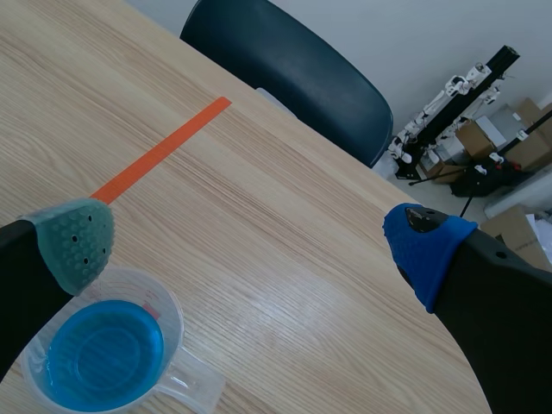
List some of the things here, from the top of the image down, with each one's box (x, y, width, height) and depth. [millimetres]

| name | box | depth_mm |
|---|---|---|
| dark blue chair | [180, 0, 212, 167] | 596 |
| orange tape strip | [91, 97, 140, 107] | 367 |
| cardboard box | [505, 98, 47, 73] | 1858 |
| cardboard box | [456, 122, 39, 38] | 1825 |
| cardboard box | [419, 154, 46, 30] | 1858 |
| cardboard box | [480, 205, 72, 67] | 1736 |
| clear plastic measuring cup | [22, 267, 203, 147] | 291 |

